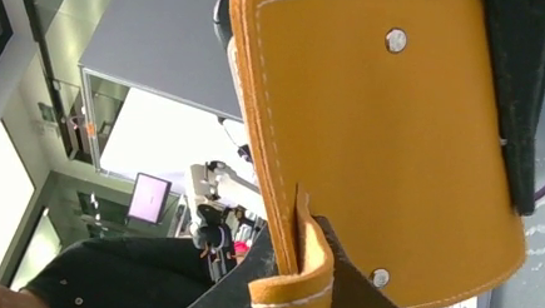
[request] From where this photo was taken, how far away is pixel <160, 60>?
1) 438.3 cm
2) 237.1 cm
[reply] 2
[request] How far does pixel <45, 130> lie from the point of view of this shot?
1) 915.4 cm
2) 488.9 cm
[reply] 2
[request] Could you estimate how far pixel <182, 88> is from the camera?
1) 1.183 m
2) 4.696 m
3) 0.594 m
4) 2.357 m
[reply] 4
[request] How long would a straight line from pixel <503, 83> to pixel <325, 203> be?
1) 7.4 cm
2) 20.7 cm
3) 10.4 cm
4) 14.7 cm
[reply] 1
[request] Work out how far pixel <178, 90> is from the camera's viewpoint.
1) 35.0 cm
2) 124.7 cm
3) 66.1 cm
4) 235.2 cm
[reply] 4
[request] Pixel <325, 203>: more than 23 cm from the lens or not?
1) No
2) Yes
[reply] 1
